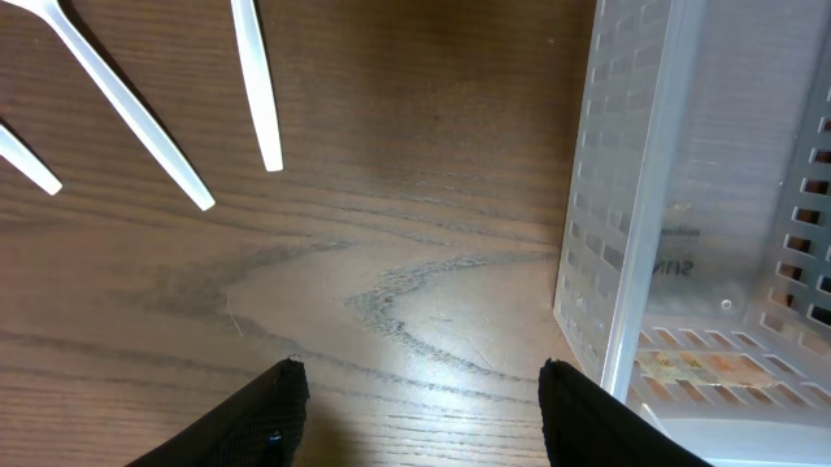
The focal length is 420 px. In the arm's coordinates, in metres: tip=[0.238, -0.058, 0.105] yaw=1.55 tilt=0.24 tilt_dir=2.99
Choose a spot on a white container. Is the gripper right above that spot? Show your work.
White container: pixel (694, 283)
Going straight down, the gripper lands at: (409, 250)
Error right in the image ≈ 0.146 m
Error up in the image ≈ -0.016 m
Image right, in the arm's axes = (cos(yaw), sin(yaw)) = (cos(1.55), sin(1.55)) = (0.021, 1.000)
Image up, in the arm's axes = (-sin(yaw), cos(yaw)) = (-1.000, 0.021)
Move = error right · image right + error up · image up = 0.146 · (0.021, 1.000) + (-0.016) · (-1.000, 0.021) = (0.019, 0.146) m
Goal = tip + move = (0.238, -0.058) + (0.019, 0.146) = (0.257, 0.088) m
Distance to move = √(0.019² + 0.146²) = 0.147 m
Lined up (within 0.02 m)? 0.147 ≥ 0.02, so no
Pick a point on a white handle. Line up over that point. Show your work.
White handle: pixel (247, 25)
Going straight down, the gripper lands at: (409, 250)
Error right in the image ≈ -0.072 m
Error up in the image ≈ 0.102 m
Image right, in the arm's axes = (cos(yaw), sin(yaw)) = (cos(1.55), sin(1.55)) = (0.021, 1.000)
Image up, in the arm's axes = (-sin(yaw), cos(yaw)) = (-1.000, 0.021)
Move = error right · image right + error up · image up = -0.072 · (0.021, 1.000) + 0.102 · (-1.000, 0.021) = (-0.104, -0.070) m
Goal = tip + move = (0.238, -0.058) + (-0.104, -0.070) = (0.134, -0.128) m
Distance to move = √((-0.104)² + (-0.070)²) = 0.125 m
Lined up before moving (within 0.02 m)? 0.125 ≥ 0.02, so no
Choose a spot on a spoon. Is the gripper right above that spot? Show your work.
Spoon: pixel (139, 121)
Going straight down, the gripper lands at: (409, 250)
Error right in the image ≈ -0.125 m
Error up in the image ≈ 0.060 m
Image right, in the arm's axes = (cos(yaw), sin(yaw)) = (cos(1.55), sin(1.55)) = (0.021, 1.000)
Image up, in the arm's axes = (-sin(yaw), cos(yaw)) = (-1.000, 0.021)
Move = error right · image right + error up · image up = -0.125 · (0.021, 1.000) + 0.060 · (-1.000, 0.021) = (-0.063, -0.124) m
Goal = tip + move = (0.238, -0.058) + (-0.063, -0.124) = (0.175, -0.182) m
Distance to move = √((-0.063)² + (-0.124)²) = 0.139 m
Lined up (within 0.02 m)? 0.139 ≥ 0.02, so no
